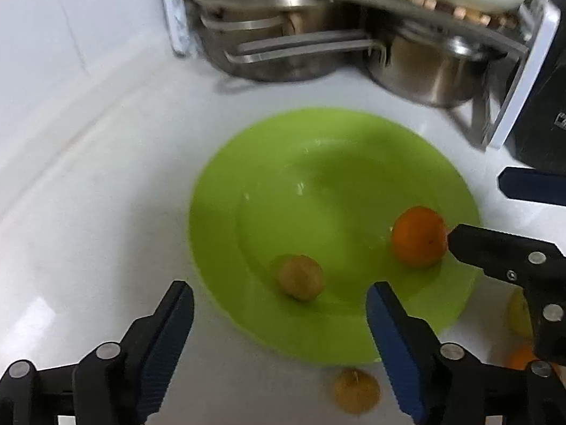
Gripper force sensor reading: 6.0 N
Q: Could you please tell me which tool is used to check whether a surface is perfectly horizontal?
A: A spirit level
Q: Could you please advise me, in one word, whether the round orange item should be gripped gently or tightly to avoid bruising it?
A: Gently
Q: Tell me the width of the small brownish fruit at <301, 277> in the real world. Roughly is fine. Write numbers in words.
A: three centimetres
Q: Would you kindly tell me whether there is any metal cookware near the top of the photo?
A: Yes, there is metal cookware near the top of the photo.
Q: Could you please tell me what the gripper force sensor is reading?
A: The gripper force sensor is reading 6.0 N.
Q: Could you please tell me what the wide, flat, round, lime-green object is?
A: A plate
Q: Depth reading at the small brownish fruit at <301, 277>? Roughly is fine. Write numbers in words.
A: nineteen centimetres
